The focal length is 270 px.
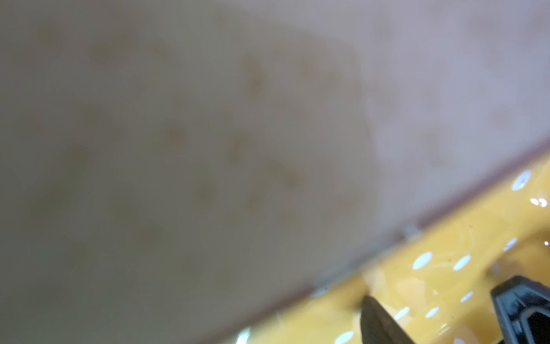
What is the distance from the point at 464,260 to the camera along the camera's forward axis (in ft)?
0.40

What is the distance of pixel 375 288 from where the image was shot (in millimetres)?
103

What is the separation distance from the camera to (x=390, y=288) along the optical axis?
0.360ft

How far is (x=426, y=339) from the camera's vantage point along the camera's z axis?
156mm

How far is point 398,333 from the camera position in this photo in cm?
7.6

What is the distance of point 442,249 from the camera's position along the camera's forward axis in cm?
10.9

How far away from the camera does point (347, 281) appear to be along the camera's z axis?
91 millimetres
